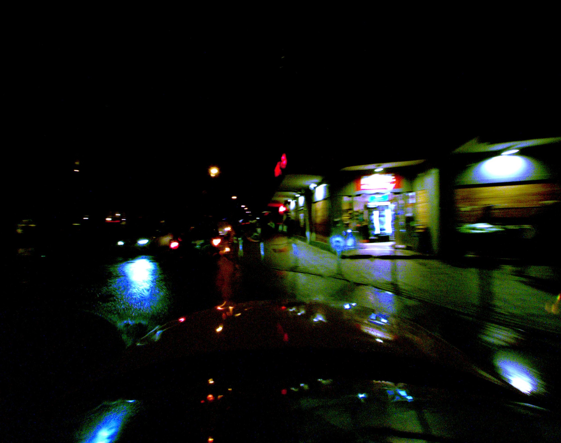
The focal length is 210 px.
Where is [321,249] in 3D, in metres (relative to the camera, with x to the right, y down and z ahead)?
(1.83, 1.41, 10.31)

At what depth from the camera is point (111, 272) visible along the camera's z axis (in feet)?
23.5

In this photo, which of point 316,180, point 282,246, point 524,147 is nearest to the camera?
point 524,147

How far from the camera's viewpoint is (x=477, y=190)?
6826 mm

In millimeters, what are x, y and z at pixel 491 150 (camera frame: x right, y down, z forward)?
(6581, -2190, 6671)

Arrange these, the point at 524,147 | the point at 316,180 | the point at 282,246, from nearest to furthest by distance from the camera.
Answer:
1. the point at 524,147
2. the point at 316,180
3. the point at 282,246

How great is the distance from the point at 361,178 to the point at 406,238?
299 cm

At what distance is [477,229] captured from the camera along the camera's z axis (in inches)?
243

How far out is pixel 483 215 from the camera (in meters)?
6.71

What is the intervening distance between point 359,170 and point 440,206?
3165 mm

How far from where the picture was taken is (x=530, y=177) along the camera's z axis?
6.42m

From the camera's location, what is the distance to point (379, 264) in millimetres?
6820

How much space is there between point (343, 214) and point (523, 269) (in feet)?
17.5

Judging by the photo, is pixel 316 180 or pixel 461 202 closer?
pixel 461 202

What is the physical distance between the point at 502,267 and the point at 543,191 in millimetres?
2852

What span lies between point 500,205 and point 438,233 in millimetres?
1888

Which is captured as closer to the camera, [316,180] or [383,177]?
[383,177]

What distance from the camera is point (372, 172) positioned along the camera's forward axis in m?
8.72

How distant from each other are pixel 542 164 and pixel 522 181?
26.3 inches

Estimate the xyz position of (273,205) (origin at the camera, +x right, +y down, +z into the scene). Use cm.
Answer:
(-136, -178, 2590)

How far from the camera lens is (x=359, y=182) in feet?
29.1

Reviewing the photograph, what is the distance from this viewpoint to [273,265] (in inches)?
309

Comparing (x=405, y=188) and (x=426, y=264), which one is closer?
(x=426, y=264)
